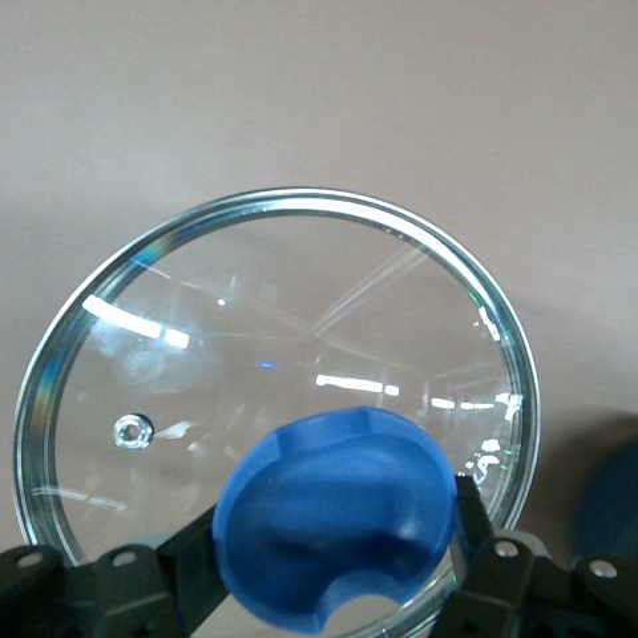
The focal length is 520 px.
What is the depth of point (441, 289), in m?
0.35
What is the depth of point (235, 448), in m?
0.33
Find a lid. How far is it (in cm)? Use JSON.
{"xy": [269, 309], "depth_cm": 34.3}
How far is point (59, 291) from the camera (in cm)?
35.8
